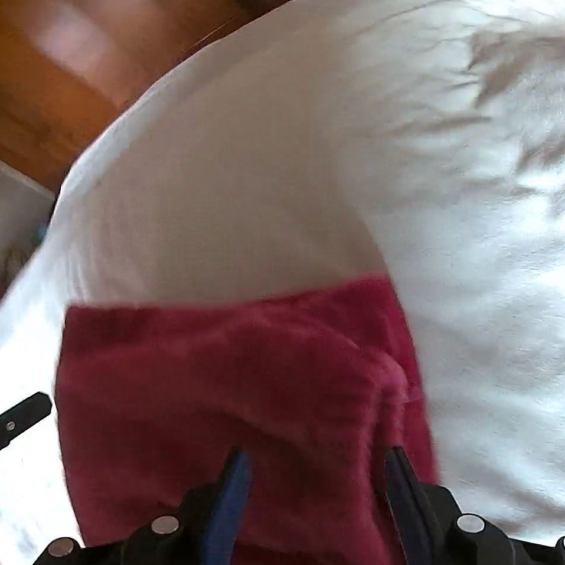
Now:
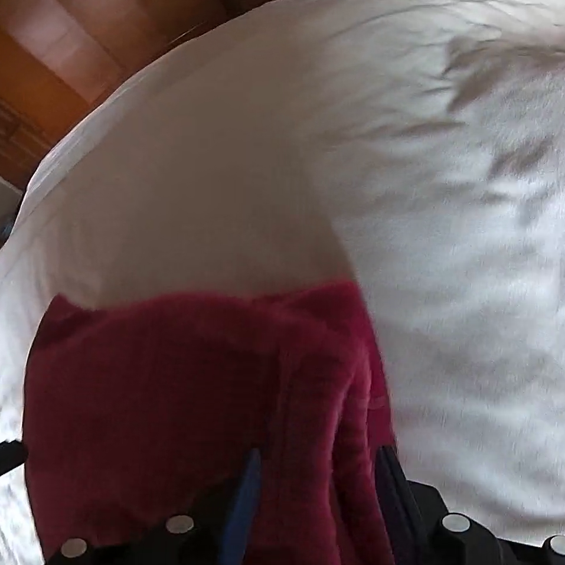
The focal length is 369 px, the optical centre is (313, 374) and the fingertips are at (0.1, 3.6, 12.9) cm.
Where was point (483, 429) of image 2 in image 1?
[514, 420]
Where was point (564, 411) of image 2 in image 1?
out of view
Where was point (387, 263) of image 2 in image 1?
[419, 257]
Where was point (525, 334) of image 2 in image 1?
[556, 326]
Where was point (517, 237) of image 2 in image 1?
[546, 229]
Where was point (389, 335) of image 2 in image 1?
[423, 328]
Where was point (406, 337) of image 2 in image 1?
[439, 330]
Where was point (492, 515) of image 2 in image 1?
[523, 507]
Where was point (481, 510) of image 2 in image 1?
[512, 502]
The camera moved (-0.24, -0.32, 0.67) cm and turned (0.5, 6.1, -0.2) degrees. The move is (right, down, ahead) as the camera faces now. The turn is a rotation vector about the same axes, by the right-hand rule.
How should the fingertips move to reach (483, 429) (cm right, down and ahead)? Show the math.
Same point in image 1: (514, 420)
Lens distortion: too large to triangulate
Depth by eye ≈ 23.4 cm
Right of the camera ≈ 11.8 cm
Down from the camera ≈ 3.8 cm
From the fingertips = (right, down, depth) − fingertips = (11.8, 3.8, 23.4) − (0.1, 3.6, 12.9) = (11.7, 0.2, 10.5) cm
If I closed now, would that point be between the fingertips? no
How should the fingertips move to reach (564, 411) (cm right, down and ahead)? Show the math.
Same point in image 1: out of view, so can't triangulate
Depth by eye ≈ 20.5 cm
Right of the camera ≈ 16.9 cm
Down from the camera ≈ 2.5 cm
From the fingertips = (right, down, depth) − fingertips = (16.9, 2.5, 20.5) − (0.1, 3.6, 12.9) = (16.8, -1.1, 7.6) cm
If I closed now, would that point be between the fingertips? no
